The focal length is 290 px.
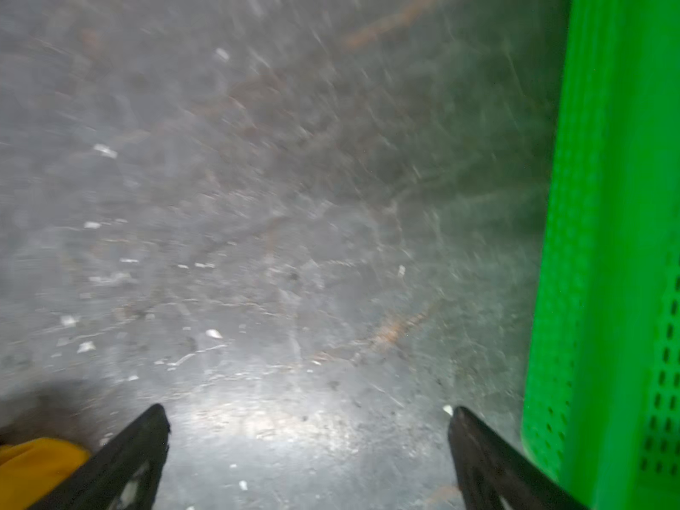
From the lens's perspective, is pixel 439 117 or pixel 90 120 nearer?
pixel 439 117

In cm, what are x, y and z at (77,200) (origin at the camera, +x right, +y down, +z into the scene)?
(-19.8, -3.8, 19.8)

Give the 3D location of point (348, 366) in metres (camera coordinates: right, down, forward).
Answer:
(0.004, 0.068, 0.187)

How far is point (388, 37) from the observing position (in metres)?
0.171

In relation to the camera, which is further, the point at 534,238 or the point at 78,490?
the point at 534,238

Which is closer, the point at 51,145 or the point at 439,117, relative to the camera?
the point at 439,117

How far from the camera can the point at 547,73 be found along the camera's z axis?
0.541ft

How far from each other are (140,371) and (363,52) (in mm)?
256

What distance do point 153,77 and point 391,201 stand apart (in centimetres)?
18.0

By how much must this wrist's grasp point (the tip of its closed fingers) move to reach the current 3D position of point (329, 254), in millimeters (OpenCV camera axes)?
(0, -51, 88)

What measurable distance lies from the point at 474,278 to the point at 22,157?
33.6 centimetres

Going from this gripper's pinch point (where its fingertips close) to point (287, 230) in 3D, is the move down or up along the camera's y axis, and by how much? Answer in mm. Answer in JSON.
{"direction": "up", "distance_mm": 65}

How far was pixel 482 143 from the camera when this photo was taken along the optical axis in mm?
170

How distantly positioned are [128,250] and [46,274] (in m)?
0.077

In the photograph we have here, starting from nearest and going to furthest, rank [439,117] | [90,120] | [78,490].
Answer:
[78,490]
[439,117]
[90,120]

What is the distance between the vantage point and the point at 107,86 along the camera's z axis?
0.621 feet

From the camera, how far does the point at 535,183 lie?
0.169 metres

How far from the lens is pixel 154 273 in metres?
0.196

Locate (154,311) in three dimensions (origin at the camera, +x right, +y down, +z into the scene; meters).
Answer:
(-0.136, 0.039, 0.198)

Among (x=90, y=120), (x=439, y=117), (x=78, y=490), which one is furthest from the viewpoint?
(x=90, y=120)

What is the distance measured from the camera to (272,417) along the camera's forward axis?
0.638 ft

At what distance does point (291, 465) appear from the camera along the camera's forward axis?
0.196 m

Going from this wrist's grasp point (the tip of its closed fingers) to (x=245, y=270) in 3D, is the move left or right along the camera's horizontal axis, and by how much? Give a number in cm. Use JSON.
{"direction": "left", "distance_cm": 5.7}

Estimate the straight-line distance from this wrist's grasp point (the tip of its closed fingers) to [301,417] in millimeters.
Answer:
112

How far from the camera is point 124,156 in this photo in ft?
0.629

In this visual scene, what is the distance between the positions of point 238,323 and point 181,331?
0.148 ft
